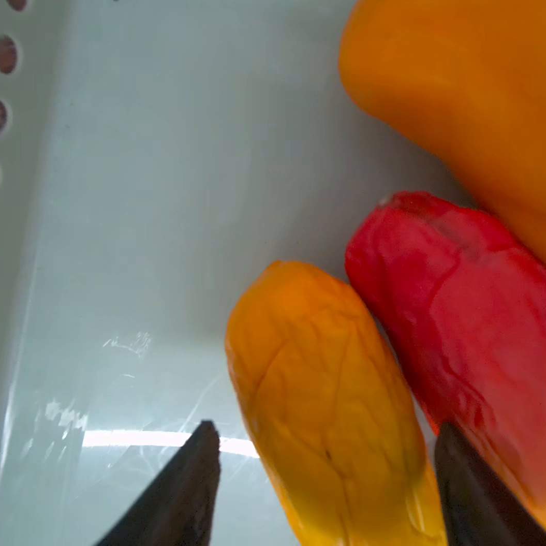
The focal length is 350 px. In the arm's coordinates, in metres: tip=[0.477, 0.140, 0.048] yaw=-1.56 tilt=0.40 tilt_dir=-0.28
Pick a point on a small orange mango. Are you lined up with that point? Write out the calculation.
Small orange mango: pixel (322, 371)
Where the gripper would land: (325, 436)
Offset right in the image ≈ -0.002 m
Offset up in the image ≈ 0.023 m
Image right, in the arm's axes = (cos(yaw), sin(yaw)) = (cos(-1.56), sin(-1.56)) = (0.011, -1.000)
Image up, in the arm's axes = (-sin(yaw), cos(yaw)) = (1.000, 0.011)
Move = offset right × image right + offset up × image up = -0.002 × (0.011, -1.000) + 0.023 × (1.000, 0.011) = (0.023, 0.002) m
Goal = tip + move = (0.477, 0.140) + (0.023, 0.002) = (0.500, 0.142) m
Distance to move = √(0.023² + 0.002²) = 0.023 m
Lined up (within 0.02 m)? 0.023 ≥ 0.02, so no
